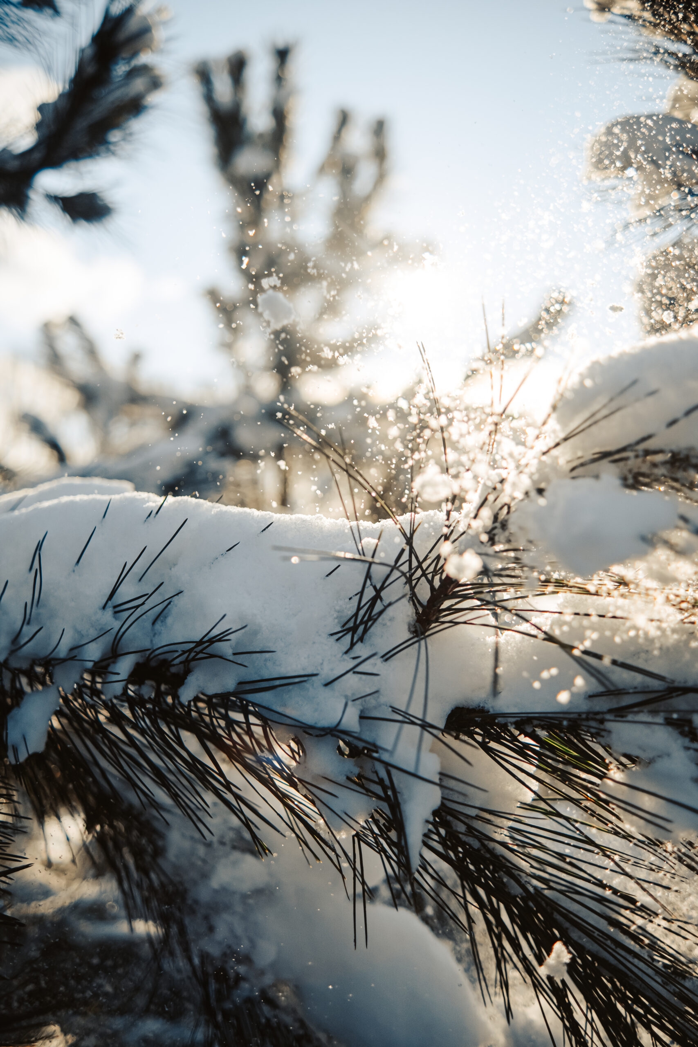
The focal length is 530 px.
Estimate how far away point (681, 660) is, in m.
0.324
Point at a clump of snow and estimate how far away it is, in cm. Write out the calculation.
Position in the image: (599, 522)
Edges: (528, 524), (676, 516)
Span in pixels = √((676 - 528)² + (524 - 516)²) = 148 px
True span ≈ 7.5 cm
Distance from the camera = focal length × true span / span in pixels = 530 × 7.5 / 148 = 26.9 cm
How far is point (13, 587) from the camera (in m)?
0.370
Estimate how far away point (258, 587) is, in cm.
37.4
